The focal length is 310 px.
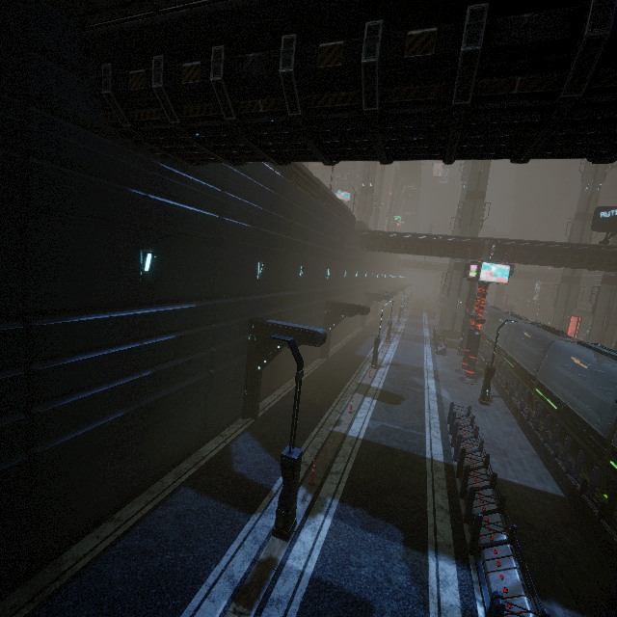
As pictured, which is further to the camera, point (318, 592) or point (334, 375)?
point (334, 375)

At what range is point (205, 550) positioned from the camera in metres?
8.09

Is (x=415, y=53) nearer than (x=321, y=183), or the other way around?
(x=415, y=53)

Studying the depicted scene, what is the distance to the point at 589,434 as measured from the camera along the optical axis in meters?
13.5

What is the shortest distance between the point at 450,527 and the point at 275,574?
5.68 metres

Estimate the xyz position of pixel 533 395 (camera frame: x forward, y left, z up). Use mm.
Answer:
(20109, -14674, -5687)

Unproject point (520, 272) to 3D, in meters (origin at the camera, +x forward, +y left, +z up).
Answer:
(75.88, -52.05, 8.89)

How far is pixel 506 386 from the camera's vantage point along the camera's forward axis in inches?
829

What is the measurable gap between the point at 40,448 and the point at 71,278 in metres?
3.81

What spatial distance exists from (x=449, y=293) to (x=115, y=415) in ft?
135

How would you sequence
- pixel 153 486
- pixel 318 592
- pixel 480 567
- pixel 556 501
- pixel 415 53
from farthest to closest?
pixel 556 501
pixel 153 486
pixel 480 567
pixel 318 592
pixel 415 53

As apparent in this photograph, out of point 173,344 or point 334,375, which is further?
point 334,375

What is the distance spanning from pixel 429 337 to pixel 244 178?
35.0 metres

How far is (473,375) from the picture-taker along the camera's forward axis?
85.6 feet

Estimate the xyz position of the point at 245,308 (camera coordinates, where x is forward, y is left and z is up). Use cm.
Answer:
(1386, 284, -2)

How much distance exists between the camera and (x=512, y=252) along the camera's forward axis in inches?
1164

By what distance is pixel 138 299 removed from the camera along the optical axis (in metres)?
8.75

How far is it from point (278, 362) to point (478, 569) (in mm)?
12843

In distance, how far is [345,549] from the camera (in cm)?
855

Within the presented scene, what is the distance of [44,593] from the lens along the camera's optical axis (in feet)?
22.1

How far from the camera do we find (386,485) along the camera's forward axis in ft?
37.2

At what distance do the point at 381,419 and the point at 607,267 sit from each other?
27101 mm

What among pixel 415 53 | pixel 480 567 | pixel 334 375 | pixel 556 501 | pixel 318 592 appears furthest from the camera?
pixel 334 375
